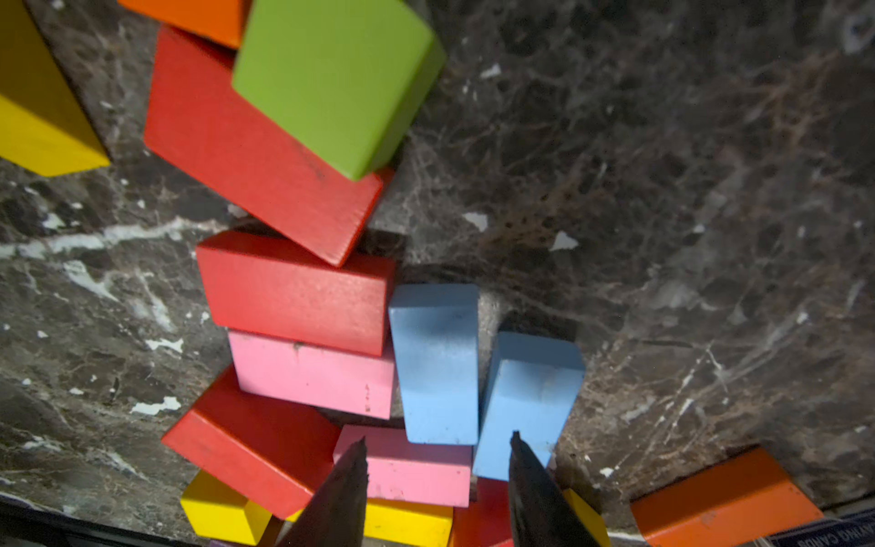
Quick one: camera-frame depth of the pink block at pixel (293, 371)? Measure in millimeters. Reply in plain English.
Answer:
The camera sees the pink block at pixel (293, 371) at a depth of 113 mm.
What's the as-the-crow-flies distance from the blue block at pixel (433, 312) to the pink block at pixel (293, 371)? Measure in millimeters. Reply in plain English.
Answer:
The blue block at pixel (433, 312) and the pink block at pixel (293, 371) sit about 59 mm from each other.
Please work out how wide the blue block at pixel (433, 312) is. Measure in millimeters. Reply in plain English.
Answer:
Side to side, the width of the blue block at pixel (433, 312) is about 28 mm.
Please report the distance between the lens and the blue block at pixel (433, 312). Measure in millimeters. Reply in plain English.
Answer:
The blue block at pixel (433, 312) lies at roughly 96 mm from the camera.
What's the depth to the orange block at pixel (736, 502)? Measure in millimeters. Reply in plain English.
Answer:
Along the camera's viewing axis, the orange block at pixel (736, 502) is 122 mm out.
